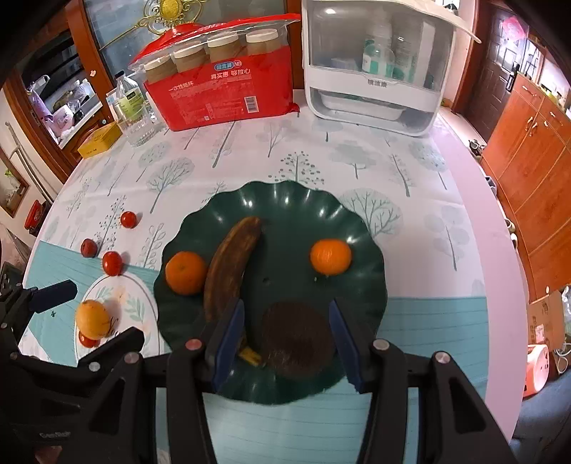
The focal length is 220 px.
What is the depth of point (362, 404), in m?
0.161
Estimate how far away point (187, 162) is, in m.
0.339
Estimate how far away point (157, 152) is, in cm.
37.3
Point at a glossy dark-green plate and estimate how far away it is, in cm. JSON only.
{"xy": [298, 216], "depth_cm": 24.9}
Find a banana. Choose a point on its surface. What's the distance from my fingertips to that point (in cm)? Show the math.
Where the fingertips would meet: at (288, 305), depth: about 12.9 cm
Banana: at (228, 261), depth: about 20.1 cm
Ahead = object depth - fingertip depth = 20.1 - 12.9 = 7.2 cm
Right of the fingertips: about -5.5 cm
Down from the fingertips: about -2.1 cm
Total distance = sqrt(ahead^2 + right^2 + down^2) = sqrt(7.2^2 + (-5.5)^2 + (-2.1)^2) = 9.3 cm
